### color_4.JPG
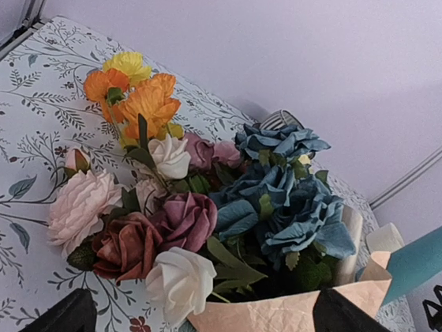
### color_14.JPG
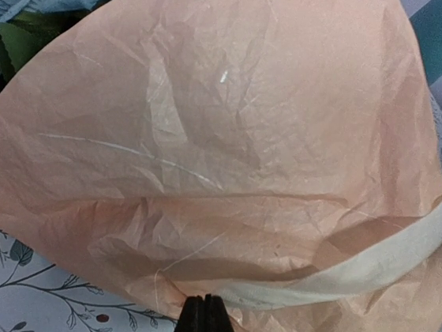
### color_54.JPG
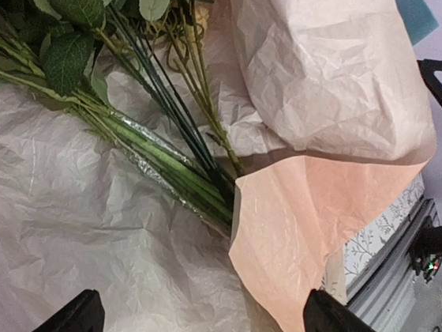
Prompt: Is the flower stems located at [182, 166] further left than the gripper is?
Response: yes

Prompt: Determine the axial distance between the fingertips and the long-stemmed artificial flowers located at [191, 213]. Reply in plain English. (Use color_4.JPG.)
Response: The forward offset of the long-stemmed artificial flowers located at [191, 213] from the gripper's fingertips along the tool axis is 84 millimetres.

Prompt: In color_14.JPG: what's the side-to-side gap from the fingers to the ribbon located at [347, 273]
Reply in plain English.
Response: The off-center distance of the ribbon located at [347, 273] from the gripper centerline is 66 millimetres to the right.

